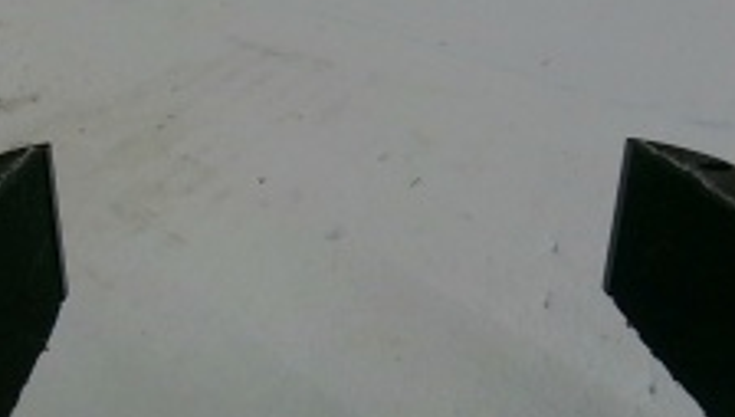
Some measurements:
1. depth from camera for the point at 100,185
I need it in centimetres. No need to be exact.
The point at 100,185 is at a depth of 20 cm.
2. Looking at this photo, what's the depth of the point at 723,14? I need it in centimetres. No need to be exact.
The point at 723,14 is at a depth of 29 cm.
3. Estimate depth: the point at 700,277. I need it in centimetres. No need to be exact.
The point at 700,277 has a depth from the camera of 9 cm.
4. Give me the depth of the point at 352,372. I need it in centimetres. No need to be exact.
From where the picture was taken, the point at 352,372 is about 16 cm away.
5. Please tell me whether the point at 375,385 or the point at 713,398 is farther from the camera.
For the point at 375,385 versus the point at 713,398, the deeper object is the point at 375,385.
6. From this vantage point, how far off is the point at 592,366? I need it in centimetres. No need to be exact.
The z-distance from the camera to the point at 592,366 is 16 cm.
